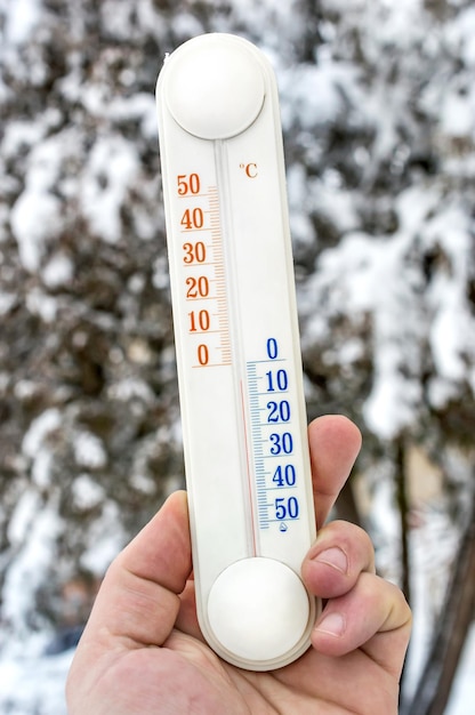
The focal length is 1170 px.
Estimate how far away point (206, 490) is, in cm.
37.1
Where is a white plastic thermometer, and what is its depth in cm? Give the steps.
Pixel: (235, 350)
Endpoints: (212, 34), (263, 669)
Apparent span = sqrt((263 - 212)^2 + (669 - 34)^2) = 637 px
Physical span: about 20.1 cm
Depth = focal length * physical span / apparent span = 1170 * 20.1 / 637 = 36.9 cm
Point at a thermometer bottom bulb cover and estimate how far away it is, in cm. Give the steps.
Pixel: (258, 610)
Endpoints: (246, 559), (271, 661)
Apparent span = sqrt((271 - 246)^2 + (661 - 559)^2) = 105 px
Physical span: about 3.3 cm
Depth = focal length * physical span / apparent span = 1170 * 3.3 / 105 = 36.8 cm
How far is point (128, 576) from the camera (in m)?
0.370
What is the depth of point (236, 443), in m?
0.371
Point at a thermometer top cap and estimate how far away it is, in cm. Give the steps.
Pixel: (214, 86)
Endpoints: (211, 33), (217, 138)
Apparent span = sqrt((217 - 211)^2 + (138 - 33)^2) = 105 px
Physical span: about 3.3 cm
Depth = focal length * physical span / apparent span = 1170 * 3.3 / 105 = 36.8 cm
